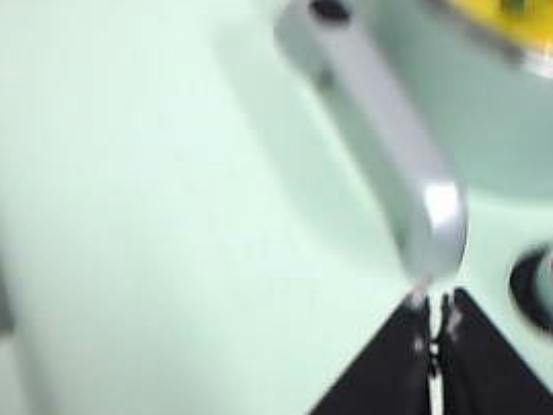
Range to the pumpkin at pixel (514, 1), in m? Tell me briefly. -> The pumpkin at pixel (514, 1) is at a depth of 0.42 m.
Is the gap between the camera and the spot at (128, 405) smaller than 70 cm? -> yes
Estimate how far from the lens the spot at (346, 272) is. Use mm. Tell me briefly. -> In camera coordinates, the spot at (346, 272) has a depth of 359 mm.
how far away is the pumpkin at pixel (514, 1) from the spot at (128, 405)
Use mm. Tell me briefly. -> Straight-line distance, the spot at (128, 405) to the pumpkin at pixel (514, 1): 244 mm.
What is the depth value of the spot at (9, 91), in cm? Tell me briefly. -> The estimated depth of the spot at (9, 91) from the camera is 39 cm.
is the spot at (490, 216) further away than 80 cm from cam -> no
